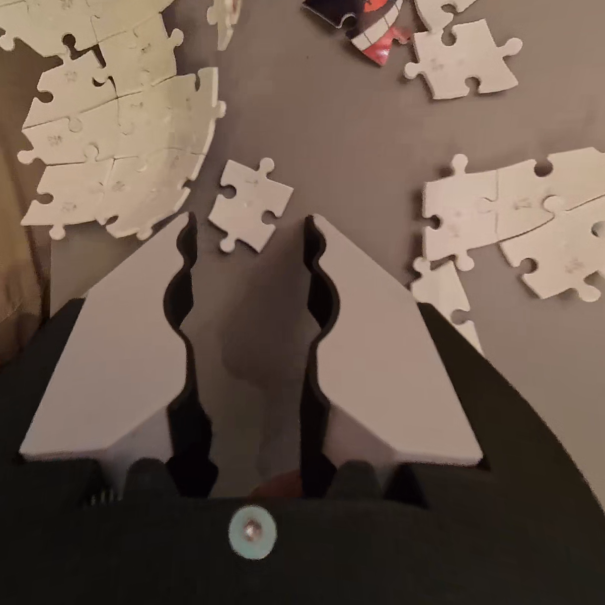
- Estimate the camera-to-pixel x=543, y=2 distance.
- roughly 148 millimeters
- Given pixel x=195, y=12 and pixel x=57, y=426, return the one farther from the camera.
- pixel x=195, y=12
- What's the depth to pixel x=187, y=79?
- roughly 139 millimeters
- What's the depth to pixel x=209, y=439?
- roughly 159 millimeters
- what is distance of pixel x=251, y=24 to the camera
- roughly 150 millimeters
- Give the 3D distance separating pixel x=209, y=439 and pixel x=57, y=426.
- roughly 100 millimeters
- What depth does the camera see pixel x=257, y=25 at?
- roughly 150 millimeters
